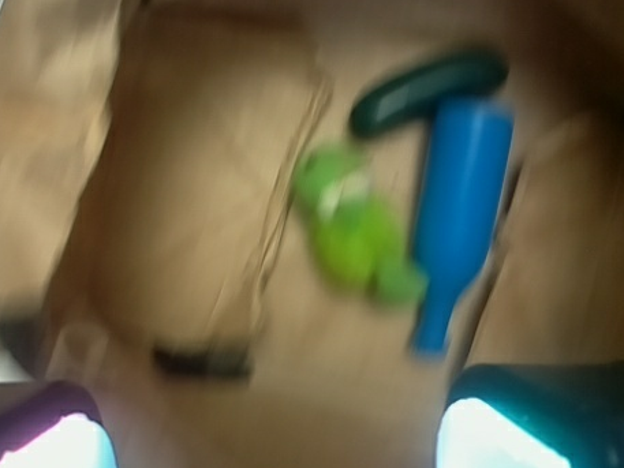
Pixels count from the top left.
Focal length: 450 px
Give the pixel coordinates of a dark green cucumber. column 423, row 90
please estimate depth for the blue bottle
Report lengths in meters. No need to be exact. 0.19 m
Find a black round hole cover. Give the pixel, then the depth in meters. black round hole cover not found
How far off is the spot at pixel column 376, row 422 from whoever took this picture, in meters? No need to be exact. 0.22 m
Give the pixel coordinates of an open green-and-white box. no open green-and-white box visible
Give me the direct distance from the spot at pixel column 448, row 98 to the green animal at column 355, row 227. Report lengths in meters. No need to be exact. 0.07 m
